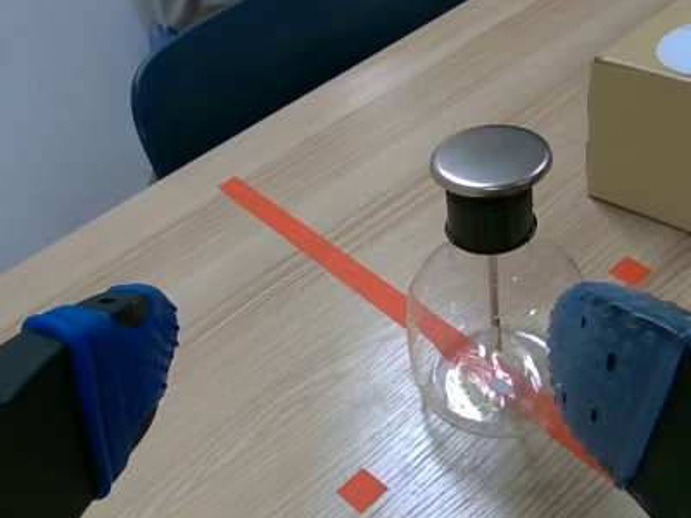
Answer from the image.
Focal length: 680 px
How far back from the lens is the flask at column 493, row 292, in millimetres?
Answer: 313 millimetres or so.
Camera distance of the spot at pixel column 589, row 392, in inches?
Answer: About 4.6 inches from the camera.
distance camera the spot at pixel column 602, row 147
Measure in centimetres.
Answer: Estimated at 45.6 centimetres.
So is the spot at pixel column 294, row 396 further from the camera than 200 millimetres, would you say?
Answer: Yes
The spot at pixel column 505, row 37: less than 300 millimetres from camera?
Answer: No
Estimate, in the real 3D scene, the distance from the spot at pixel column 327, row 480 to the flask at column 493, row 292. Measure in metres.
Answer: 0.140 metres
